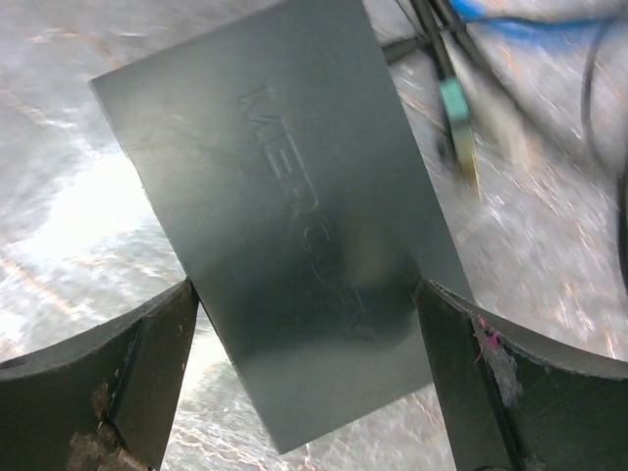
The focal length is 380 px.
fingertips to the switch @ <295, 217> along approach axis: 1.6 cm.
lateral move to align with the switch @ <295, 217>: Left 0.4 cm.
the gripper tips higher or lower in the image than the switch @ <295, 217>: Lower.
